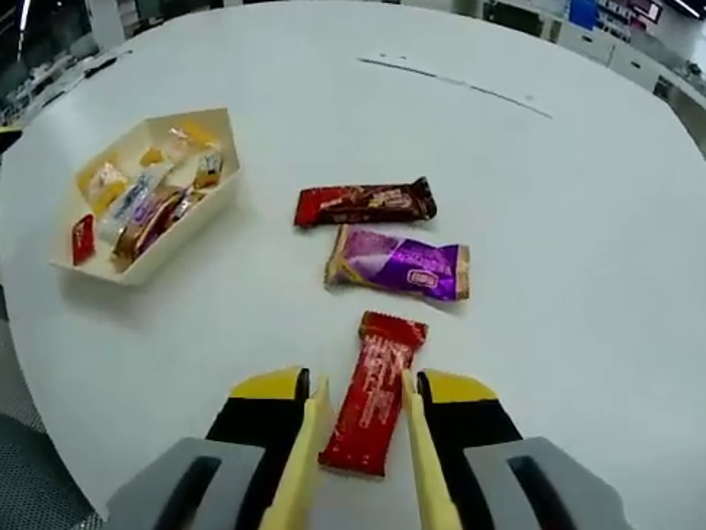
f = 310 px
Question: Tell me the distance from the viewpoint to the dark red bar seen at (364, 200).
Answer: approximately 21.2 centimetres

Question: Estimate the purple packet's real width, not how big it looks in the image.
Answer: approximately 3.4 centimetres

Question: What's the 3D distance the purple packet seen at (398, 264) to the round white table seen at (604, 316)?
Answer: approximately 15.5 centimetres

Question: How far is the red snack bar seen at (371, 392) from the dark red bar seen at (364, 200)?
Answer: approximately 12.6 centimetres

